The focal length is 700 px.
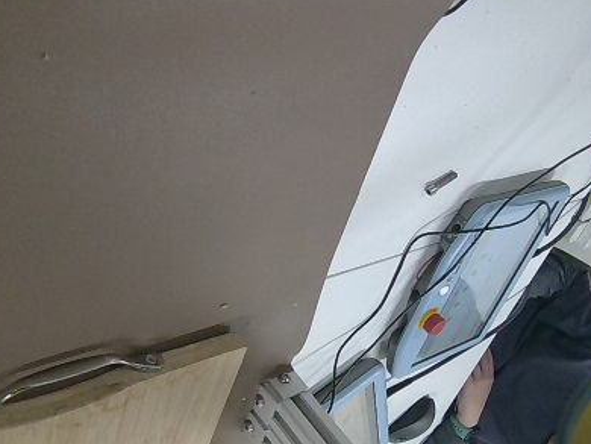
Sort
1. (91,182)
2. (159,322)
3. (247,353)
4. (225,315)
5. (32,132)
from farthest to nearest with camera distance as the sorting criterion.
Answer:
(247,353) > (225,315) > (159,322) > (91,182) > (32,132)

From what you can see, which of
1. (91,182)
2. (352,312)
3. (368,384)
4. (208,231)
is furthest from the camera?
(368,384)

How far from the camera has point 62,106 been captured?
295mm

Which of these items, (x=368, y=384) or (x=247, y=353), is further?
(x=368, y=384)

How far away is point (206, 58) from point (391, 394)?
86.6cm

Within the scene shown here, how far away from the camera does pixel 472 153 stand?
2.486 ft

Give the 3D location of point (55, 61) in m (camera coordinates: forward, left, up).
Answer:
(0.282, 0.089, 0.060)

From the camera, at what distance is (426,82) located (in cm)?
62.1

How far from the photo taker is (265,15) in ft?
1.077

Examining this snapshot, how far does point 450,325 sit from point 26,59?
2.565 feet

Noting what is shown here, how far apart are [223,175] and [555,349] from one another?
1.231 metres

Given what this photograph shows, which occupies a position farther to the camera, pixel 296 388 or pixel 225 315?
pixel 296 388

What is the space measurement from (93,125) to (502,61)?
0.477 m

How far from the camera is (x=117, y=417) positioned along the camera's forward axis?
428 mm

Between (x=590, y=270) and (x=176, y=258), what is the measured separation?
1347 millimetres

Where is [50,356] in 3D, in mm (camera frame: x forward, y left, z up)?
(385, 129, -72)

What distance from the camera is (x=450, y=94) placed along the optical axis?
25.88 inches

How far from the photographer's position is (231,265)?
16.94 inches

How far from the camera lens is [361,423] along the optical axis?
1.001 m

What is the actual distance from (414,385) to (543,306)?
0.472 meters

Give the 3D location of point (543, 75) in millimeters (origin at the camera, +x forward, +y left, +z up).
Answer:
(747, -265, 158)

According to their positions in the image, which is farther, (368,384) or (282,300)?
(368,384)

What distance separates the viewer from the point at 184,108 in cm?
33.3
